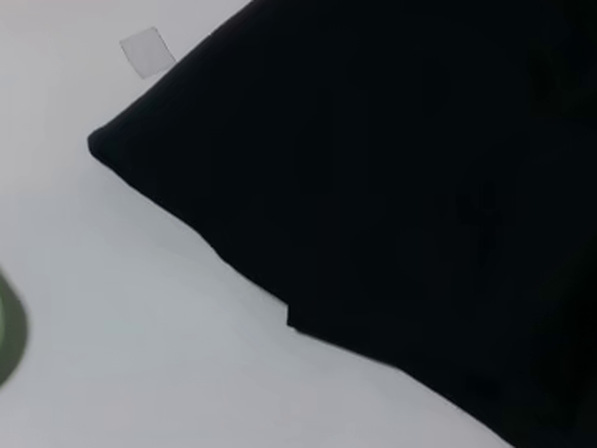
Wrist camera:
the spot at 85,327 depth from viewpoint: 40 centimeters.
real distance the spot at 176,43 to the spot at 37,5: 8 centimeters.
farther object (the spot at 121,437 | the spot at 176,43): The spot at 176,43.
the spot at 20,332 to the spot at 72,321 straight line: 2 centimeters.
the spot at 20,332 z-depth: 40 centimeters.
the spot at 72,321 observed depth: 41 centimeters.
